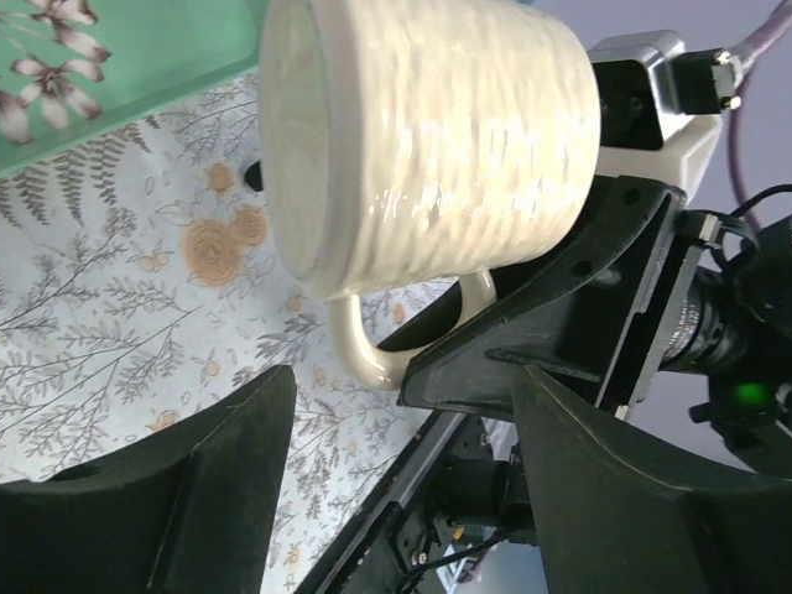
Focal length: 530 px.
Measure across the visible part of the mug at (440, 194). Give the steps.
Real size ≈ 10.4 cm
Edge pixels: (266, 194), (587, 194)
Size in the image = 587 - 266 = 321 px
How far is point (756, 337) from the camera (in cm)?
26.6
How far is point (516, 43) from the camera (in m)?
0.144
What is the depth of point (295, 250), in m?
0.169
